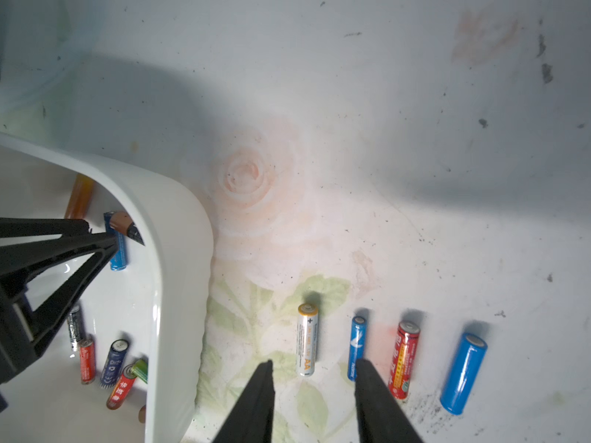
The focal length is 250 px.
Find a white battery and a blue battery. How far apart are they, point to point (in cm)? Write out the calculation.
White battery: pixel (308, 312), depth ≈ 17.1 cm
Blue battery: pixel (473, 346), depth ≈ 15.1 cm
Offset across the image ≈ 10.1 cm
Depth offset = 17.1 - 15.1 = 2.0 cm
Distance = √(offset across the image² + depth offset²) = √(10.1² + 2.0²) = 10.3 cm
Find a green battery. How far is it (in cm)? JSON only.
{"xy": [140, 365], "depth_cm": 22.2}
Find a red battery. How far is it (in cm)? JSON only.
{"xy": [409, 331], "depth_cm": 16.0}
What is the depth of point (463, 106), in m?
0.14
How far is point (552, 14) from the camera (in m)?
0.12
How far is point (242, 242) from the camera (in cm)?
18.3
